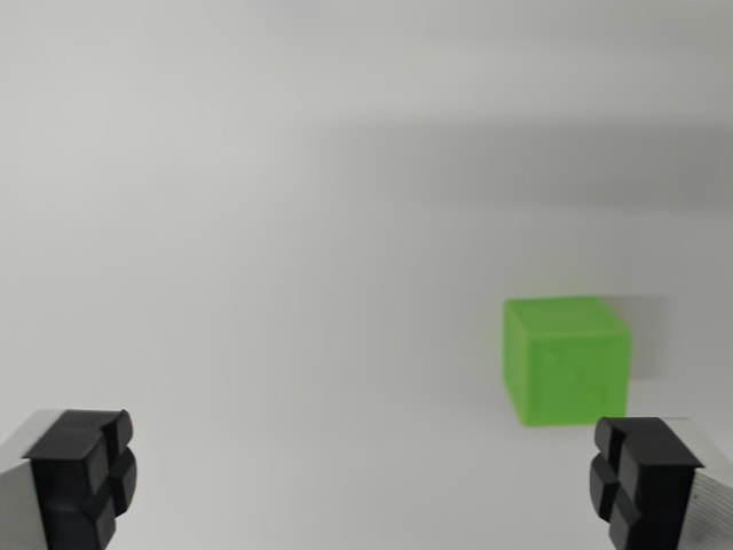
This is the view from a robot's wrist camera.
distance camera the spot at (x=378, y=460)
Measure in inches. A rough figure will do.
15 in

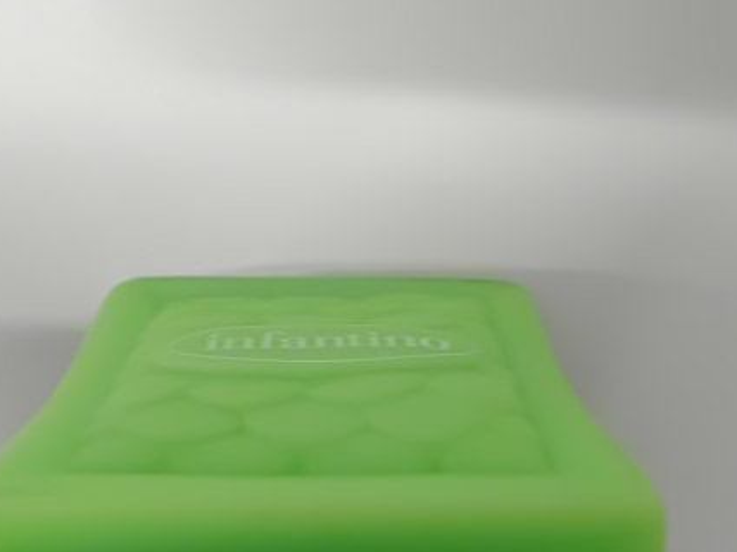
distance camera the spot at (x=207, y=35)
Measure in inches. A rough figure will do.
4 in

